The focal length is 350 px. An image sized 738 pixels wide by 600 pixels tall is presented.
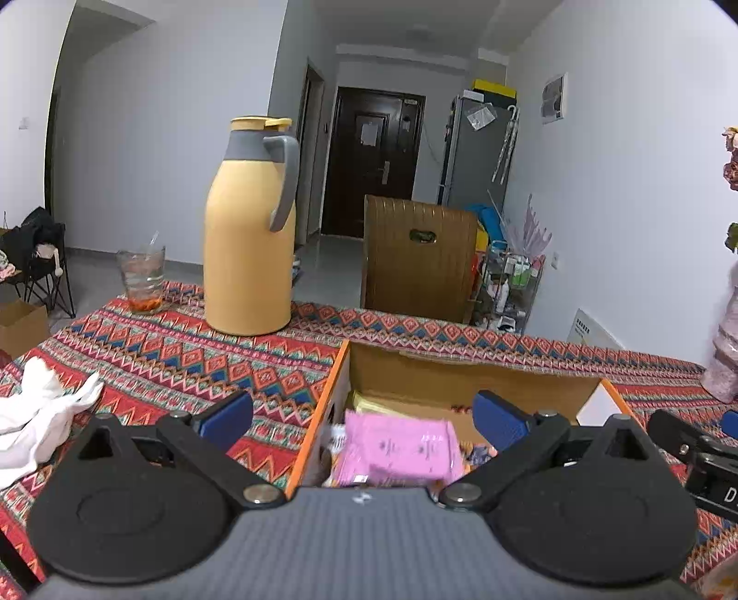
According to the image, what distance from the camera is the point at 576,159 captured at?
146.3 centimetres

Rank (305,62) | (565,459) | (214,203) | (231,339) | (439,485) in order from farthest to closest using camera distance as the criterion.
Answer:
(305,62)
(231,339)
(214,203)
(439,485)
(565,459)

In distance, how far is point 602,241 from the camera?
1.227m

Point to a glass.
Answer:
(143, 282)

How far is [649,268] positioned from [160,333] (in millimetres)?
1394

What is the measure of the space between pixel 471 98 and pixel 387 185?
2.127 metres

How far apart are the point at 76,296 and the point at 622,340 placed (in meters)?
3.318

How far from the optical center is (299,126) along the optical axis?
3.072 metres

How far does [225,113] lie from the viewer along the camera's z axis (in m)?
2.215

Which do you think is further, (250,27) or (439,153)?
(439,153)

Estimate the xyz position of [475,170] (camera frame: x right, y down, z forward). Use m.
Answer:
(0.947, -1.163, 2.647)

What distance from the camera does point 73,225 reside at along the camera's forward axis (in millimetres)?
2631

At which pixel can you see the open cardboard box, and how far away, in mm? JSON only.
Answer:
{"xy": [461, 374], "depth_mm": 366}

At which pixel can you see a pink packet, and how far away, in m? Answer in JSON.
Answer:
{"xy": [399, 450], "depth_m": 0.230}

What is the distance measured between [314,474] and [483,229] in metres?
2.565

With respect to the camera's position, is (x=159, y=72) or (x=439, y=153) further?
(x=439, y=153)

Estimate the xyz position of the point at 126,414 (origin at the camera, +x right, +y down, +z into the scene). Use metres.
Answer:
(-0.248, 0.111, 0.285)

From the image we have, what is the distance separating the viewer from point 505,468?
68 mm

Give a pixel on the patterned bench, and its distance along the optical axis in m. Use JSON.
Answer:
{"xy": [185, 360], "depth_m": 0.396}

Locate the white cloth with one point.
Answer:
[42, 416]

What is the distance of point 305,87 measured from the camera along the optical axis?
2.862 m

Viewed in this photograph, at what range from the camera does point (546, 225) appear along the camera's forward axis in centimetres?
183.5

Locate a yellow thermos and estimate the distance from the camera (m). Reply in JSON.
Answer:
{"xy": [249, 231], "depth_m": 0.425}
